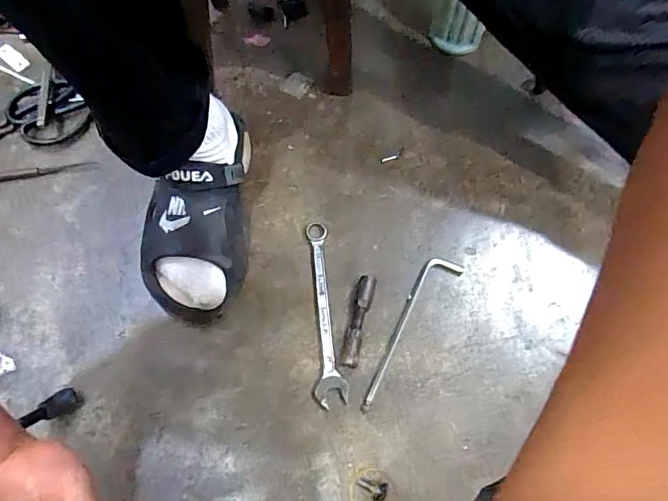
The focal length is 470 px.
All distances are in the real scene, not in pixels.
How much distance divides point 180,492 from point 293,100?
505 mm

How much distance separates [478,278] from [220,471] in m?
0.350

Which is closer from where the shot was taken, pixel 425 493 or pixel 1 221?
pixel 425 493

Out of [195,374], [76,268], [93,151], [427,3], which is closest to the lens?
[195,374]

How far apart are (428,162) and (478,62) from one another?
213 mm

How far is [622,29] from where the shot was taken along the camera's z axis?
456mm

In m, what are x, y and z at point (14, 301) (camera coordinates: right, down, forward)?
(-0.366, 0.059, 0.544)

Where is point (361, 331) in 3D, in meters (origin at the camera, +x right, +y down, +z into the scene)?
(0.030, 0.088, 0.517)

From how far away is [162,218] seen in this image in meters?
0.519

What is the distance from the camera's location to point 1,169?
629 mm

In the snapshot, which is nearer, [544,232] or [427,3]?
[544,232]

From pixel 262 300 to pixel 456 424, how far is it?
0.245 meters

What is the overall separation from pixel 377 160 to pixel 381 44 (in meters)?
0.214

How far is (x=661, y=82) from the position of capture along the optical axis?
481 mm

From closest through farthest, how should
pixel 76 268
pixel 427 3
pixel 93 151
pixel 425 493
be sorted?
pixel 425 493
pixel 76 268
pixel 93 151
pixel 427 3

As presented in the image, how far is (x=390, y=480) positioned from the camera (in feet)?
1.506

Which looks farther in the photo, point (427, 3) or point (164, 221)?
point (427, 3)

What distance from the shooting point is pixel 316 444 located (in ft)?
1.558

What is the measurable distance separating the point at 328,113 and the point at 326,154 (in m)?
0.073

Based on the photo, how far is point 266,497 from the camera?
0.456 metres

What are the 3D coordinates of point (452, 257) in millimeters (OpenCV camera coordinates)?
(142, 9, 570)

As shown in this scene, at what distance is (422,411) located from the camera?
0.491 m

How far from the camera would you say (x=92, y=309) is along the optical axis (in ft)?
1.790
